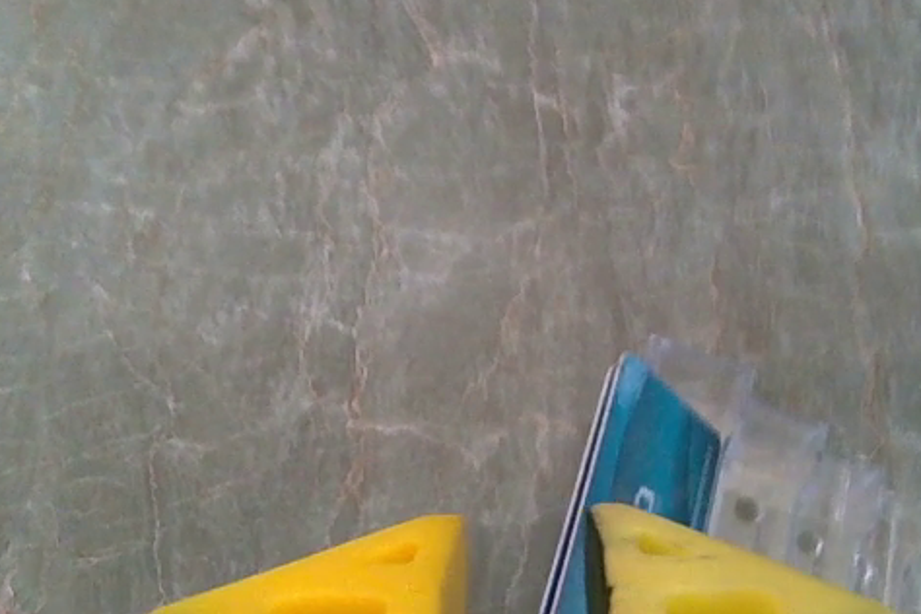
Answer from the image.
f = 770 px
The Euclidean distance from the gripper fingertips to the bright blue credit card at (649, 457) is 2.5in.
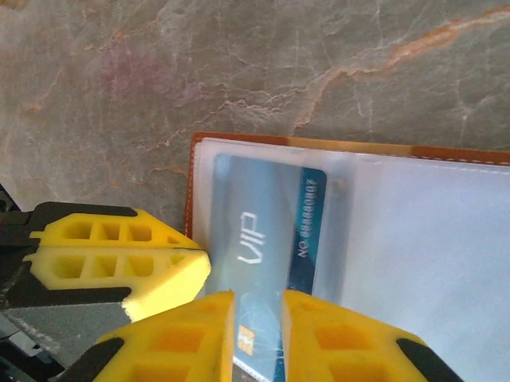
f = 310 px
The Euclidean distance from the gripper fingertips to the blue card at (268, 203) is 1.5in.
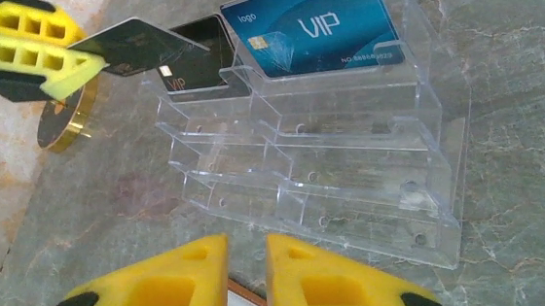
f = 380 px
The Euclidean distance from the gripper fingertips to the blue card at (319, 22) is 4.9in.
